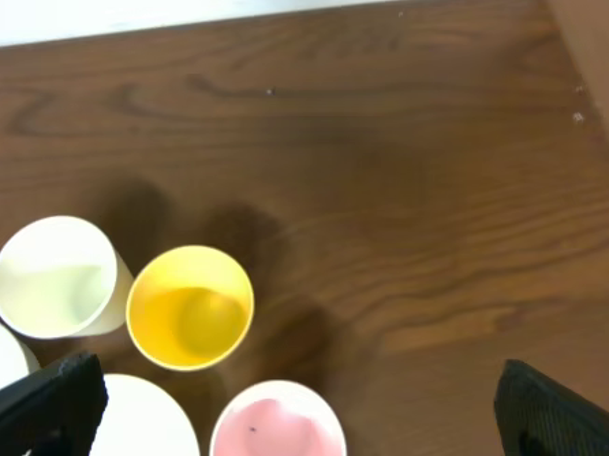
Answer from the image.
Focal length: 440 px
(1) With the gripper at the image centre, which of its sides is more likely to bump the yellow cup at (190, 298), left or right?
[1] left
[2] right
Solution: [1]
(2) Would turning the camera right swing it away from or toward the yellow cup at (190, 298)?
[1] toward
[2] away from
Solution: [2]
